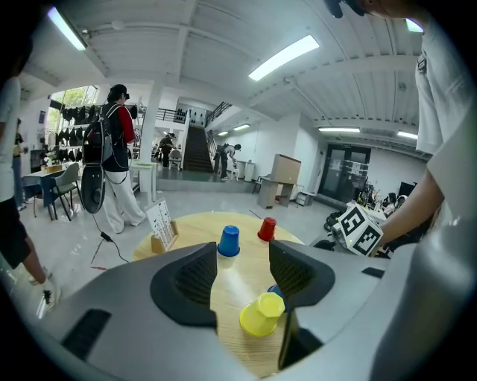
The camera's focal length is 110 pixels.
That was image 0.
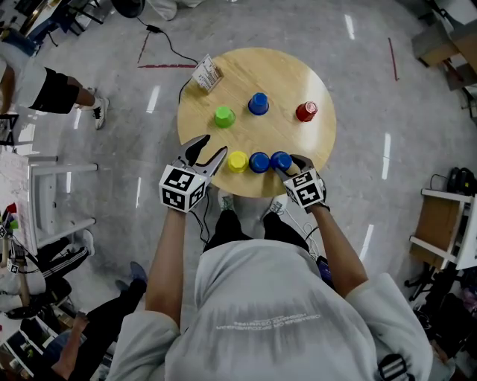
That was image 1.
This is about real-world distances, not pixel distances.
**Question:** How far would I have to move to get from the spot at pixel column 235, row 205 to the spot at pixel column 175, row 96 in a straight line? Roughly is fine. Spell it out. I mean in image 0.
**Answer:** five hundred forty-six centimetres

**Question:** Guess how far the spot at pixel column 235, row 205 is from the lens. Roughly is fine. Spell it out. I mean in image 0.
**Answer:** two hundred fifty-seven centimetres

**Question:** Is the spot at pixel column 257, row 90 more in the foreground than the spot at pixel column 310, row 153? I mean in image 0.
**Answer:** yes

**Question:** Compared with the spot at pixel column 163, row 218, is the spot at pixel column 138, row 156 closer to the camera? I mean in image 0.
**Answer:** no

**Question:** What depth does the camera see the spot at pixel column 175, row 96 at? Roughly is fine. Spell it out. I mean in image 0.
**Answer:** three hundred eighty-three centimetres

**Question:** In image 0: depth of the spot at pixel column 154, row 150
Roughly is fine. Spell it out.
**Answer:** three hundred forty-three centimetres

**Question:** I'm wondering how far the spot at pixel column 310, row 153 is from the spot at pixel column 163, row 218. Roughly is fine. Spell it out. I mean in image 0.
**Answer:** four hundred thirty-four centimetres

